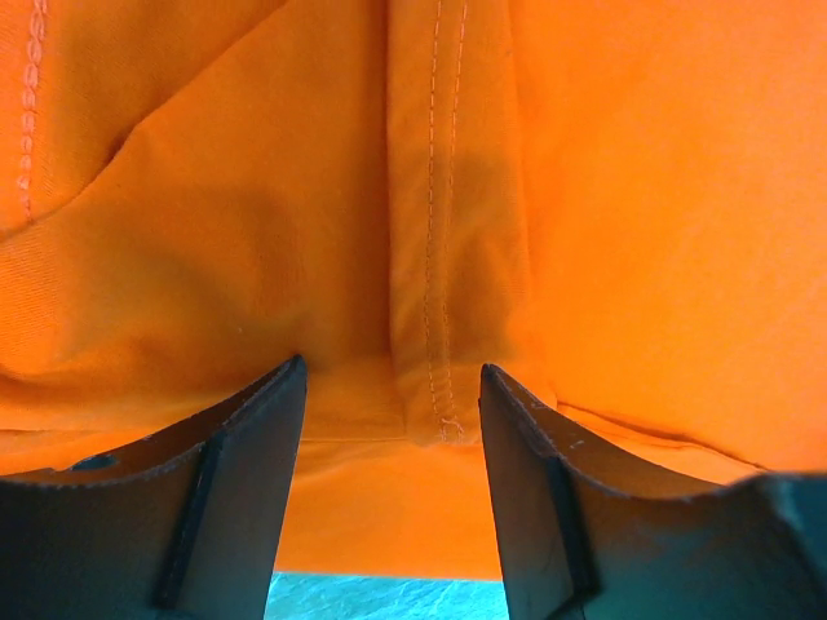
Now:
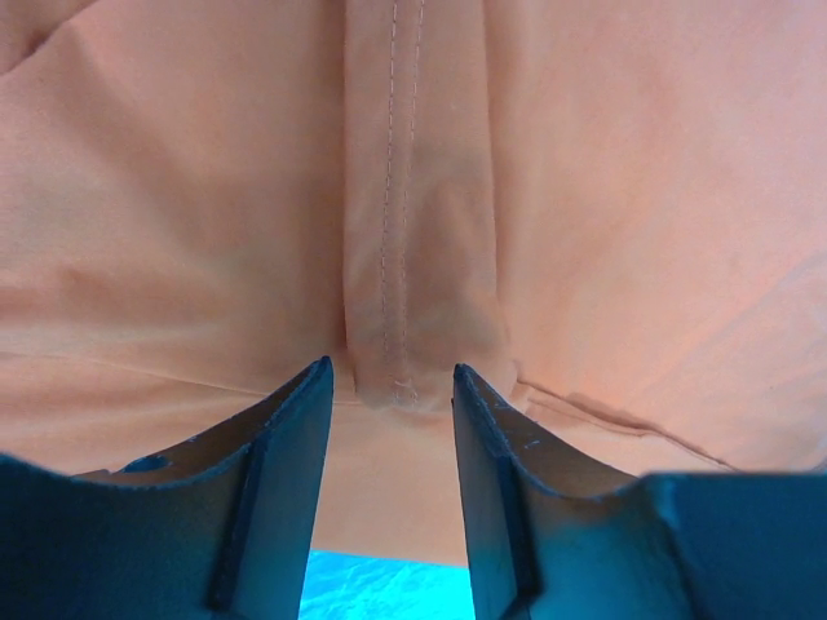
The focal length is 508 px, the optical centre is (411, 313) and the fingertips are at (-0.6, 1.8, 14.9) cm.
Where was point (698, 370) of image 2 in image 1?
[734, 379]
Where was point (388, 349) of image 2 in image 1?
[434, 388]
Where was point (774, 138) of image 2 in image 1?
[804, 153]
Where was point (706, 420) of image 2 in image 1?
[744, 427]
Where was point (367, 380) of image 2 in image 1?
[415, 419]
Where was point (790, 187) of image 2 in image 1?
[821, 197]
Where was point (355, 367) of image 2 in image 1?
[404, 407]
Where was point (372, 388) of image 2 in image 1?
[420, 426]
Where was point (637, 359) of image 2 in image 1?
[673, 373]
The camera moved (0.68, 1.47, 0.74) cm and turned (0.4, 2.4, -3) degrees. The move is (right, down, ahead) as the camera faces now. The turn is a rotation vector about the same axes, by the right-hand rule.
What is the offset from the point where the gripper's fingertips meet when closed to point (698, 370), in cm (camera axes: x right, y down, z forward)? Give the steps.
In image 1: (734, 379)
Lens distortion: small
Without the rotation = (734, 379) rotated by (-0.4, -2.4, 3) degrees = (701, 397)
Parallax in y = 397 - 370 = 27 px
Pixels from centre = 397 - 313 = 84 px
Depth = (focal length * move down - pixels from centre * move ahead) / parallax = (508 * 1.47 - 84 * 0.74) / 27 = (746.76 - 62.16) / 27 = 684.6 / 27 = 25.4 cm
Right of the camera: about 14.5 cm
Down from the camera: about 2.9 cm
From the fingertips = (right, down, depth) - fingertips = (14.5, 2.9, 25.4) - (-0.6, 1.8, 14.9) = (15.1, 1.1, 10.5) cm
Between the fingers? no
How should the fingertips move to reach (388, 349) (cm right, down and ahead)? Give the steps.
In image 1: (434, 388)
Lens distortion: small
Without the rotation = (434, 388) rotated by (-0.4, -2.4, 3) degrees = (409, 392)
Parallax in y = 392 - 349 = 43 px
Pixels from centre = 392 - 313 = 79 px
Depth = (focal length * move down - pixels from centre * move ahead) / parallax = (508 * 1.47 - 79 * 0.74) / 43 = (746.76 - 58.46) / 43 = 688.3 / 43 = 16.0 cm
Right of the camera = (x - centre x) * depth / focal length = (388 - 411) * 16.0 / 508 = -0.7 cm
Down from the camera = (y - centre y) * depth / focal length = (349 - 313) * 16.0 / 508 = 1.1 cm
From the fingertips = (right, down, depth) - fingertips = (-0.7, 1.1, 16.0) - (-0.6, 1.8, 14.9) = (-0.1, -0.7, 1.1) cm
Between the fingers? maybe
